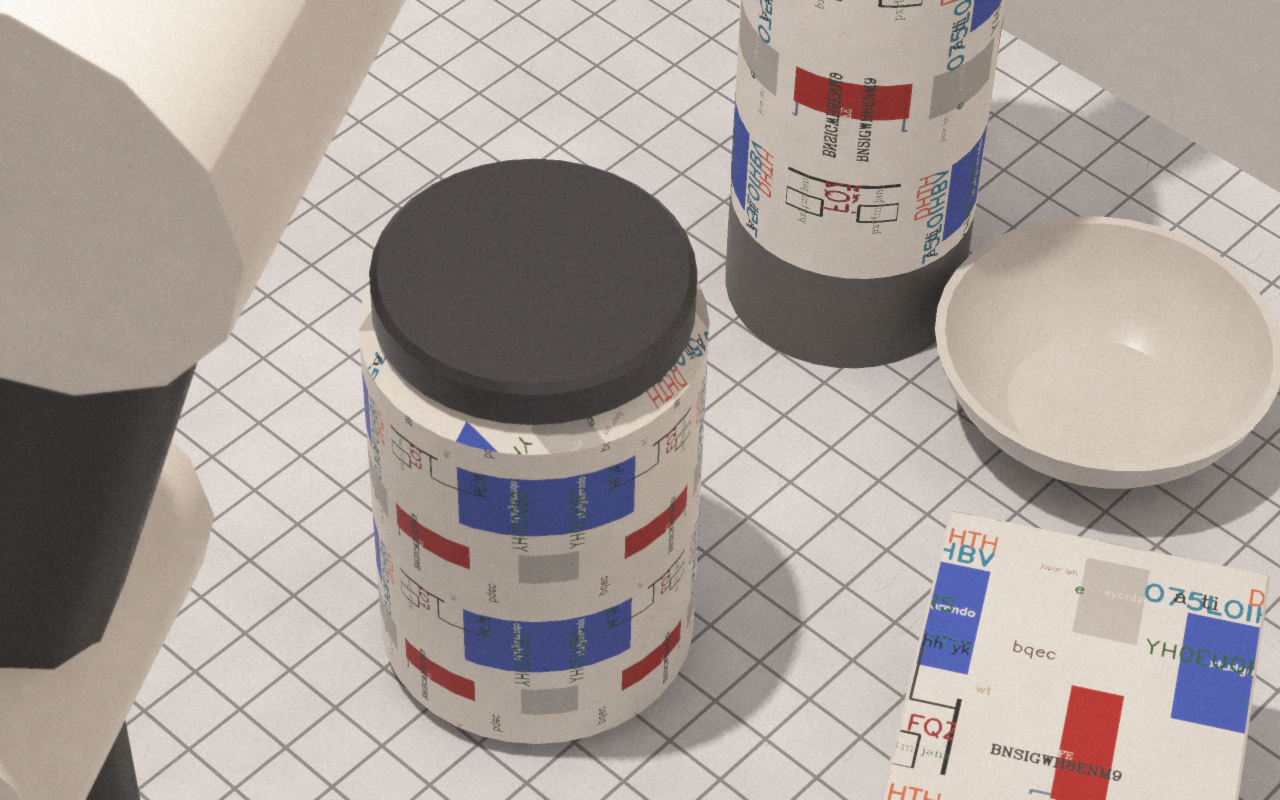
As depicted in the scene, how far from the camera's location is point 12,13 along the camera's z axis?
414 mm

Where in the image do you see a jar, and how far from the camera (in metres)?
(535, 446), 0.728 metres

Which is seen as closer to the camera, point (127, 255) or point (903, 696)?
point (127, 255)

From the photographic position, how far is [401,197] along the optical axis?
96.9 centimetres

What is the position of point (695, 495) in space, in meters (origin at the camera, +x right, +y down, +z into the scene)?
(0.015, 0.025, 0.789)

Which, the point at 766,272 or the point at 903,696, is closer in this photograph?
the point at 903,696

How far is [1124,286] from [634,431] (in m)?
0.250

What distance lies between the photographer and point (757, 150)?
87.7cm

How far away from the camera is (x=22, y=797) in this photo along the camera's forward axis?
57.3 centimetres

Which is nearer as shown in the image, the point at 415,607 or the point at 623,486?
the point at 623,486

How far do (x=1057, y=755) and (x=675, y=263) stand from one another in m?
0.156

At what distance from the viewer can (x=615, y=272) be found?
74.2cm

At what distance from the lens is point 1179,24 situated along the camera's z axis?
92.60 inches

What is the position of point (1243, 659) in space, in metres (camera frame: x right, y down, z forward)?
(0.156, 0.067, 0.768)

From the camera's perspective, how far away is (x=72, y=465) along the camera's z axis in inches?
20.58

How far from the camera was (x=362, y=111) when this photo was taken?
39.21 inches

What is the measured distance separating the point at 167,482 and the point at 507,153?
1.248 feet

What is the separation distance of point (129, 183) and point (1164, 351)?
0.543 metres
